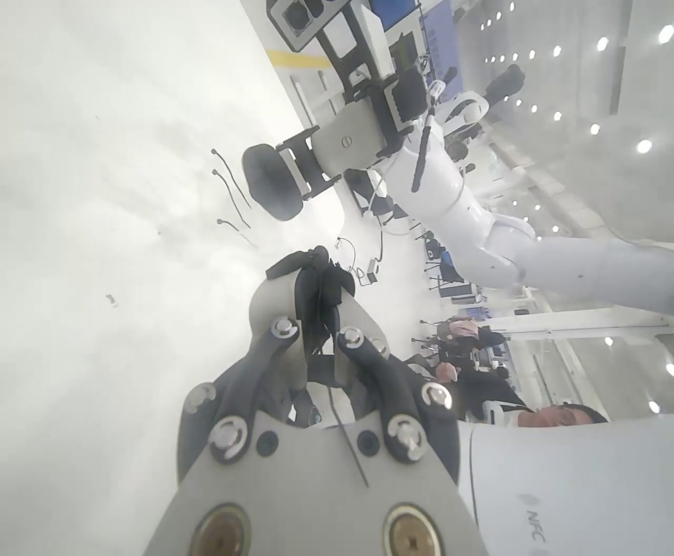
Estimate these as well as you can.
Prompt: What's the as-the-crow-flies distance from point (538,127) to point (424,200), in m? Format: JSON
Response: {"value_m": 6.433}

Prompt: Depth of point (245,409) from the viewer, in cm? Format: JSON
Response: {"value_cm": 6.4}

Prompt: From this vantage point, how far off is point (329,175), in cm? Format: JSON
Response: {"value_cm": 20.5}

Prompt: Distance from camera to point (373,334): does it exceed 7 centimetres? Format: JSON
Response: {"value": true}

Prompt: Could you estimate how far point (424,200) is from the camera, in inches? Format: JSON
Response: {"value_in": 12.2}

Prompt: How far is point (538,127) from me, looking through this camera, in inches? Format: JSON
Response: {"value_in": 177.9}

